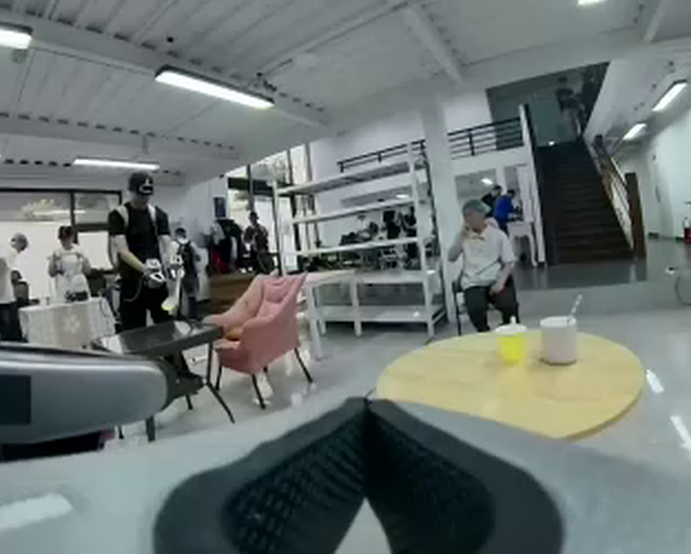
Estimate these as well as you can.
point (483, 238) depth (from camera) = 2.73 m.
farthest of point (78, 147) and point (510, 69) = Point (78, 147).
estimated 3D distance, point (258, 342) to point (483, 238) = 2.02 m.
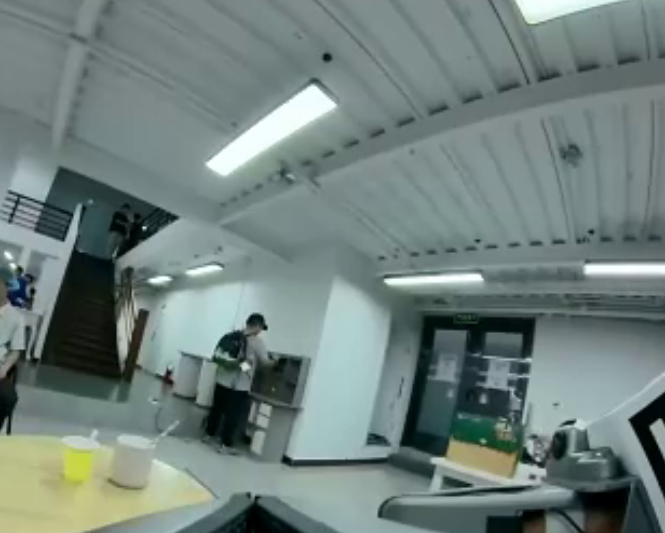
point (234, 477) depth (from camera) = 2.56 m.
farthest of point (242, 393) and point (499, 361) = Point (499, 361).
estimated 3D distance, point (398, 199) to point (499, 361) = 3.45 m.
